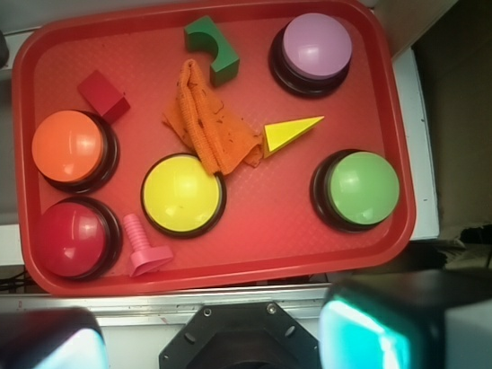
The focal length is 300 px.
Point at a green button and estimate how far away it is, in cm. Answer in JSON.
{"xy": [363, 188], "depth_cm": 27.7}
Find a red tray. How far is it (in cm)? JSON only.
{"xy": [269, 235], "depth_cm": 31.0}
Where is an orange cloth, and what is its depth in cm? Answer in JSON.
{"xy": [207, 127], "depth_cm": 26.4}
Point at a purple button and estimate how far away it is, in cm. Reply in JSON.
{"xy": [317, 44], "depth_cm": 28.4}
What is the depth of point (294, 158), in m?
0.314
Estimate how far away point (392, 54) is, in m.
0.306
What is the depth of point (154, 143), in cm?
31.7
